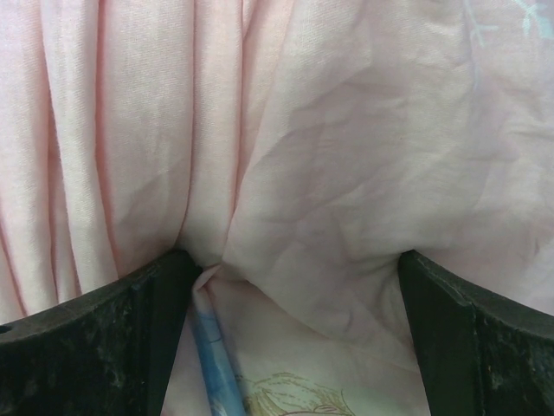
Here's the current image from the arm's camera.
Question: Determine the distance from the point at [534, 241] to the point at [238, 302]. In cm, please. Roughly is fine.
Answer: About 11 cm.

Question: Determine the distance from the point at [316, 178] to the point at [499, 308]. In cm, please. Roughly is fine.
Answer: About 7 cm.

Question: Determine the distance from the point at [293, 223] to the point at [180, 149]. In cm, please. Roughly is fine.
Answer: About 4 cm.

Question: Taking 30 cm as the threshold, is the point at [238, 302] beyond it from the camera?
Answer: Nope.

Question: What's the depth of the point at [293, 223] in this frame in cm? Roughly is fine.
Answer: About 13 cm.

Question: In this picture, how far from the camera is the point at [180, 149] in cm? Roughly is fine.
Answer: About 12 cm.

